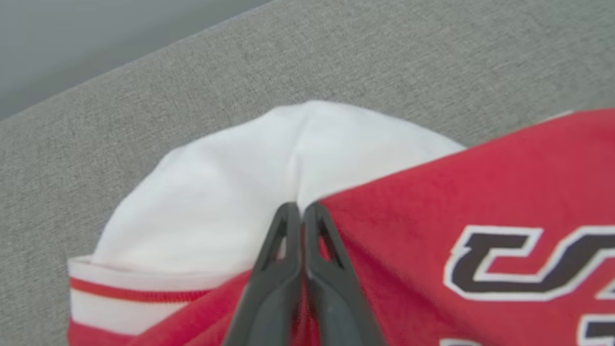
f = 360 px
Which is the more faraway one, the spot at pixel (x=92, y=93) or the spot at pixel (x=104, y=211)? spot at pixel (x=92, y=93)
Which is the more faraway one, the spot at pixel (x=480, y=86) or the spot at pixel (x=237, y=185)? spot at pixel (x=480, y=86)
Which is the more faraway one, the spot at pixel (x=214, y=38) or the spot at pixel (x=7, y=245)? spot at pixel (x=214, y=38)
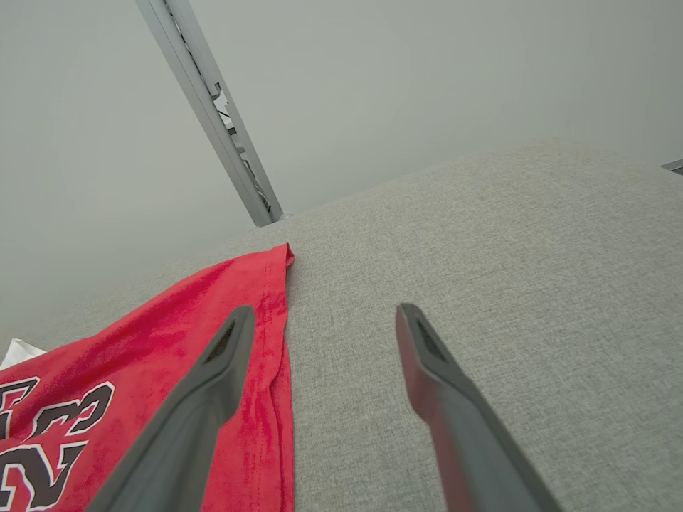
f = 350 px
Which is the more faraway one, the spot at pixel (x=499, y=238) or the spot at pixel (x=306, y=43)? spot at pixel (x=306, y=43)
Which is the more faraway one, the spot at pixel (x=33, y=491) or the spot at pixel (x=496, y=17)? spot at pixel (x=496, y=17)
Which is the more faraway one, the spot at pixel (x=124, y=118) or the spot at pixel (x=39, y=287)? spot at pixel (x=39, y=287)
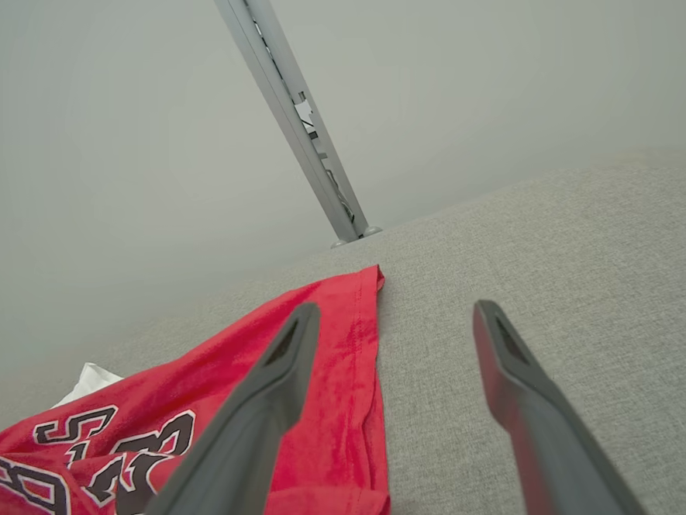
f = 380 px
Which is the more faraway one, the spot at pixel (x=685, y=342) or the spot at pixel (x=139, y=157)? spot at pixel (x=139, y=157)
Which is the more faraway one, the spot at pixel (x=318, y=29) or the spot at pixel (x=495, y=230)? spot at pixel (x=318, y=29)
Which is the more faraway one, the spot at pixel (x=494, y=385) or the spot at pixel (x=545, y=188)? spot at pixel (x=545, y=188)
